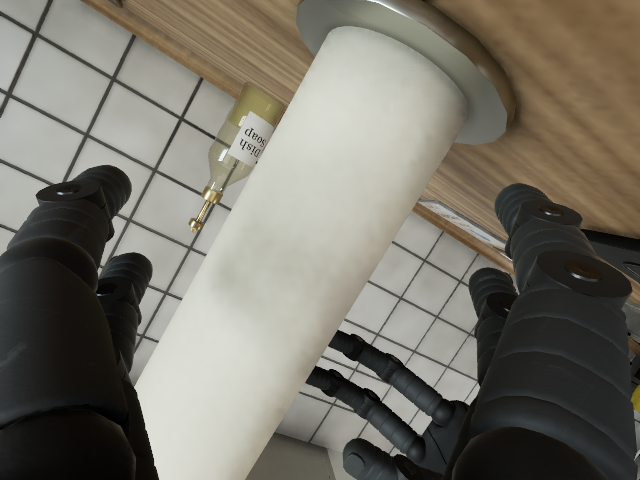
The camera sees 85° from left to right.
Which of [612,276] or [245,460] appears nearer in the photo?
[612,276]

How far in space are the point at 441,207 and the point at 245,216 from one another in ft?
1.421

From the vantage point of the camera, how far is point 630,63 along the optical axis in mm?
107

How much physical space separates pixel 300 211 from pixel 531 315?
112 mm

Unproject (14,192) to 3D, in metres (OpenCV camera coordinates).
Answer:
(-0.458, -0.071, 0.521)

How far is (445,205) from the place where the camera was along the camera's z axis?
0.533 metres

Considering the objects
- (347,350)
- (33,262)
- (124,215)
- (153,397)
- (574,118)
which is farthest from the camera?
(124,215)

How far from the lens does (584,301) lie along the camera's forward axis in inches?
2.53

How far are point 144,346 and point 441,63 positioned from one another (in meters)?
0.661

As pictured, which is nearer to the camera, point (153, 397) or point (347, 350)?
point (153, 397)

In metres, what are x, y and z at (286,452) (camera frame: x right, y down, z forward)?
(-0.068, 0.434, 0.709)

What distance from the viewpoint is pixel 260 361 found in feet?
0.565

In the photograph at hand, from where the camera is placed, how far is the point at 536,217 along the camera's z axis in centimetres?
9.8

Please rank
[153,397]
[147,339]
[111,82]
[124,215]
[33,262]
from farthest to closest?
1. [147,339]
2. [124,215]
3. [111,82]
4. [153,397]
5. [33,262]

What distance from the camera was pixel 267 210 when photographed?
167 mm

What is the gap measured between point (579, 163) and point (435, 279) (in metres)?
0.574

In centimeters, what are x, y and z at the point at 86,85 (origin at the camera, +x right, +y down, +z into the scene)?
(-34.0, -22.5, 50.6)

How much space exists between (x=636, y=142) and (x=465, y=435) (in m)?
0.139

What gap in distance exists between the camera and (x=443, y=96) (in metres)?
0.159

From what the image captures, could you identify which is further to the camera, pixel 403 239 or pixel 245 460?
pixel 403 239

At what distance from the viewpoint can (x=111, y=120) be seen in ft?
1.721

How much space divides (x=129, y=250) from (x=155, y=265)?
4.7 cm

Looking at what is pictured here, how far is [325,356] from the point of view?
72.1 centimetres
